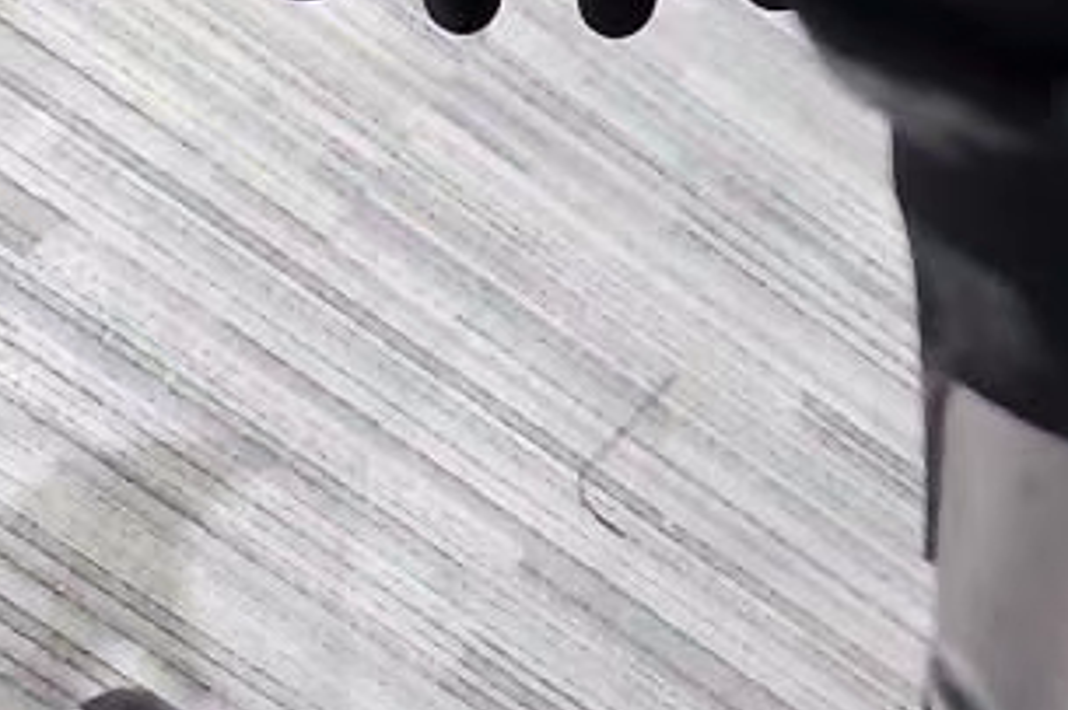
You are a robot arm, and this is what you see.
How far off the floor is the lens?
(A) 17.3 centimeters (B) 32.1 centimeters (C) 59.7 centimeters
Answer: C
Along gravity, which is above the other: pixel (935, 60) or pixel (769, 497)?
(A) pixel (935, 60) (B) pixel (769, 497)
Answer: A
